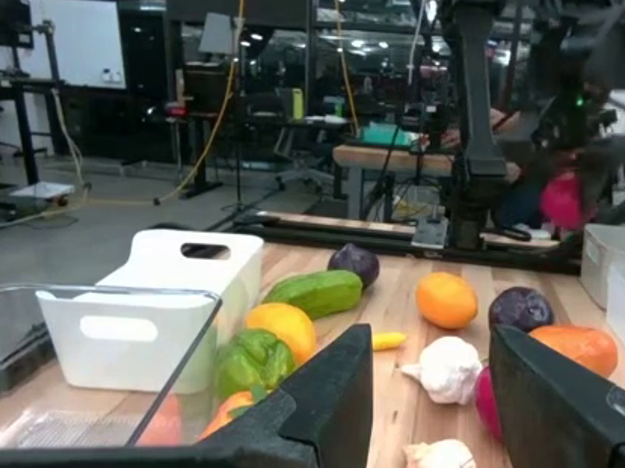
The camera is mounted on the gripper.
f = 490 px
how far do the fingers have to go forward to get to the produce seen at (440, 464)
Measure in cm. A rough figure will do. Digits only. 14
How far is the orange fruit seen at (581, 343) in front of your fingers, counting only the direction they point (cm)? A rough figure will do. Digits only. 27
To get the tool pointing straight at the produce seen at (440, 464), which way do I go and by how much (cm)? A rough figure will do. right: 2, down: 16
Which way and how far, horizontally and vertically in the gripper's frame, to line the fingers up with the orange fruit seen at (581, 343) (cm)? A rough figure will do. right: 16, down: 15
